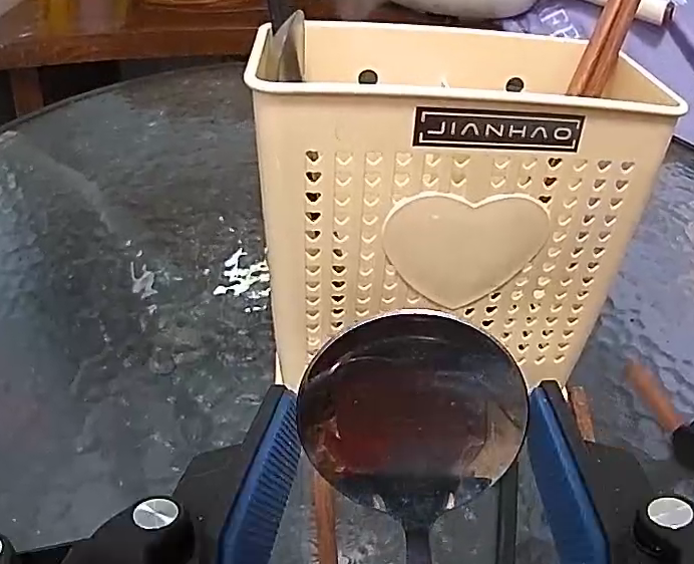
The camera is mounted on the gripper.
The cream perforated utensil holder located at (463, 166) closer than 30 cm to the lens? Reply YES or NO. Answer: YES
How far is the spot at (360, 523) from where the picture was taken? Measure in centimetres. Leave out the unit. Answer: 23.1
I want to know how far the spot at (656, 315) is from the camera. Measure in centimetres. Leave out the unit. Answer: 33.4
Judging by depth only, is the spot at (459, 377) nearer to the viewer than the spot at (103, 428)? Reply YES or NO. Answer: YES
